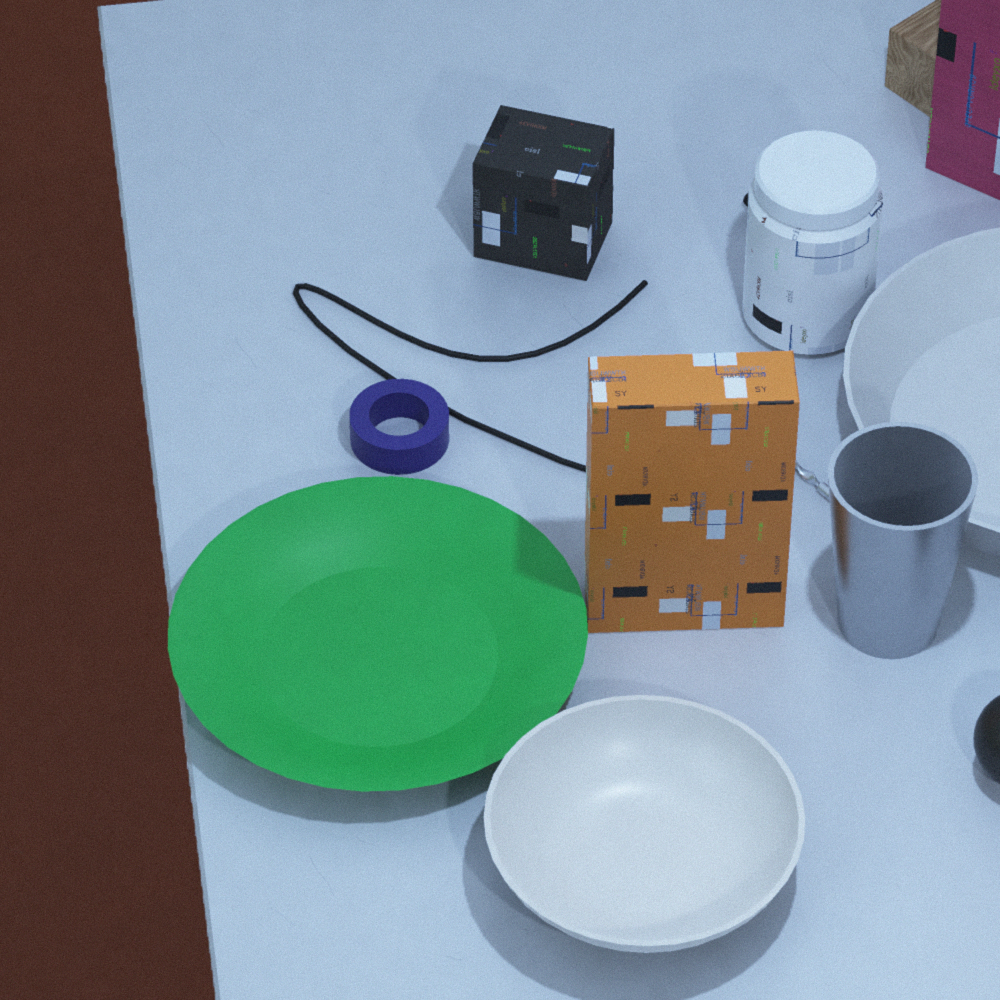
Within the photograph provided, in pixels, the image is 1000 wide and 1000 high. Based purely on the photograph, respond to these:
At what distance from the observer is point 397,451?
213.8 cm

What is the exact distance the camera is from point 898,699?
2.04 metres

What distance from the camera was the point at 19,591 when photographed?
3.03 metres

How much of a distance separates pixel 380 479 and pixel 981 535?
31.1 cm

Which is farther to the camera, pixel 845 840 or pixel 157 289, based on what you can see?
pixel 157 289

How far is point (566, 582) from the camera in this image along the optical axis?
2066mm

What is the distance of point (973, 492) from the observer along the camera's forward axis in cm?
199.2

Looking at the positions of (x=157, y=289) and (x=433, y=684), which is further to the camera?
(x=157, y=289)

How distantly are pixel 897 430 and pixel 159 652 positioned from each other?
3.505ft

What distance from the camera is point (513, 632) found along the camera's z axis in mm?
2064

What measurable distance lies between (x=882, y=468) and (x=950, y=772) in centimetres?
15.6

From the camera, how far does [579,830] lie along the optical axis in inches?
77.96

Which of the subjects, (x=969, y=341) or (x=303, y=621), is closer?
(x=303, y=621)

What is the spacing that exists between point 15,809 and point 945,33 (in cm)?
99.5

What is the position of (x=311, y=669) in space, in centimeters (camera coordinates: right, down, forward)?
(-9.5, 8.5, 205.2)

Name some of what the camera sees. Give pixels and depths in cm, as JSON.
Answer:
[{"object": "box", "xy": [689, 490], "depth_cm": 199.8}, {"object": "plate", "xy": [377, 633], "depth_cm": 206.8}]

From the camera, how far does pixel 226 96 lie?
2.36 m

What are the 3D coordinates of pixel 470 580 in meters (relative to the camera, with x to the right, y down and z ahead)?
(-0.015, 0.041, 2.090)
